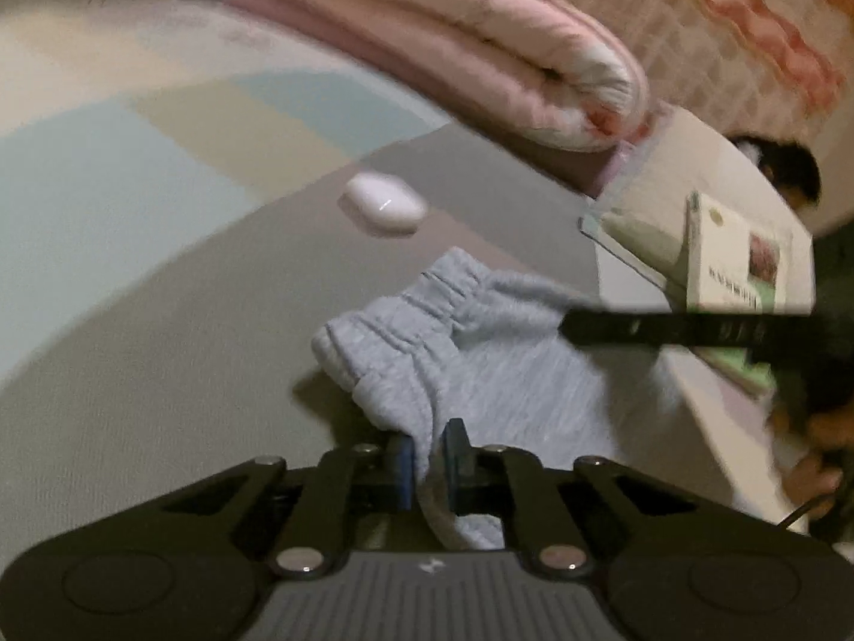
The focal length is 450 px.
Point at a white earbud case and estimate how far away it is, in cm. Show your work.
Location: (384, 207)
Endpoints: (350, 178), (415, 232)
Apparent size = sqrt((415 - 350)^2 + (232 - 178)^2) = 85 px
True size ≈ 5.6 cm
Depth = focal length * true size / apparent size = 450 * 5.6 / 85 = 29.6 cm
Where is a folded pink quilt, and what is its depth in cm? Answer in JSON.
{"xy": [467, 49], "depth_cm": 58.3}
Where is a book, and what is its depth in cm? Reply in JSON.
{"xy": [736, 259], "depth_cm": 47.5}
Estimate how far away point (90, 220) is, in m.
0.165
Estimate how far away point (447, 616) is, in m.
0.053
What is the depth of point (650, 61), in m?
1.650
